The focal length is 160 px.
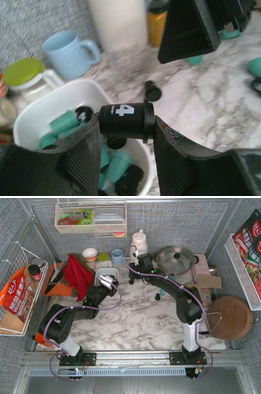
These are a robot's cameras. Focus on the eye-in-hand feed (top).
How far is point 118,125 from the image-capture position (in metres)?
0.130

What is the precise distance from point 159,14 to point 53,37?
0.271 m

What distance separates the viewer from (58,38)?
402 millimetres

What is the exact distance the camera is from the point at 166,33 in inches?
7.25

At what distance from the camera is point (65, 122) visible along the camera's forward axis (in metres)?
0.270

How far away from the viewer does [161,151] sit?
10.2 centimetres

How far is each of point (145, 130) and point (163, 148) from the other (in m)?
0.031

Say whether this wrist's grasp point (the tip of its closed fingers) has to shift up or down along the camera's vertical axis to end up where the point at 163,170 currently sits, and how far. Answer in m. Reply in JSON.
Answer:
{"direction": "down", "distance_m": 0.025}

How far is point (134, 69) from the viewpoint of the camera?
1.336 ft

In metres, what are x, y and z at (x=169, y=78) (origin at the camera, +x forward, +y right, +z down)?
(0.374, 0.091, -0.048)

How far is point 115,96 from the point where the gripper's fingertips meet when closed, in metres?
0.217

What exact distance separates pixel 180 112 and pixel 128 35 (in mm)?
219

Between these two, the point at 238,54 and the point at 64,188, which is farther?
the point at 238,54

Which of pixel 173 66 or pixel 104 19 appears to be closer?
pixel 104 19

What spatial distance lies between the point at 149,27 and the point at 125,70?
13.4cm

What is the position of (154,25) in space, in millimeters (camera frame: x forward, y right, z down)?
(403, 61, -186)

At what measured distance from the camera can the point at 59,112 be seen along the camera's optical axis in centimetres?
33.6

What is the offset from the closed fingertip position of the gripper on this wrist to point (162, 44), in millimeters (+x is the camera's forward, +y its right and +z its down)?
(46, 46, -84)

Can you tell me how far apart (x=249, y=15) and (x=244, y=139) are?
20.8cm

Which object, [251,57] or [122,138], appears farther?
[251,57]

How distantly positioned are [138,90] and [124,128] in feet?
0.787

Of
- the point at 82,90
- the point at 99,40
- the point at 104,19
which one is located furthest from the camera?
the point at 99,40

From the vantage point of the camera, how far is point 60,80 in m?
0.367

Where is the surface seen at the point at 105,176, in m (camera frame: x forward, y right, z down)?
(0.238, -0.037, 0.117)

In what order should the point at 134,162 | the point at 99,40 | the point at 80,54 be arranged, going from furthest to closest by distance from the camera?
1. the point at 99,40
2. the point at 80,54
3. the point at 134,162

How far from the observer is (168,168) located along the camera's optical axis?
8.4 cm

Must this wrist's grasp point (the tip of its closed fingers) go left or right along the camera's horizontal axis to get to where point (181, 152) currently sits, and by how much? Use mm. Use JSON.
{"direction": "right", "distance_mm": 28}
